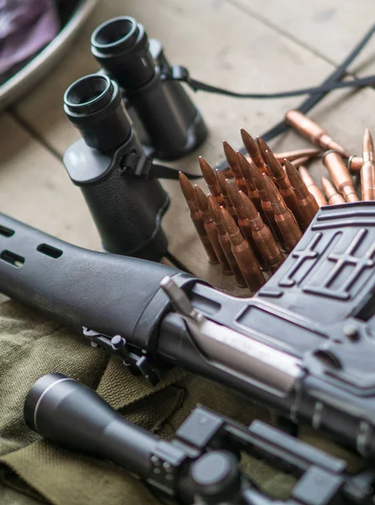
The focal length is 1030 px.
Which of these is closer to the viewer: the surface at (138, 215) or the surface at (247, 333)? The surface at (247, 333)
Give me the depth of the black binoculars near (128, 141). Approx. 784 millimetres
Q: distance between the surface at (171, 26) and the black binoculars near (128, 141)? Approx. 258 millimetres
As seen in the photo, which lies farther from the camera: the surface at (118, 279) or the surface at (171, 26)? The surface at (171, 26)
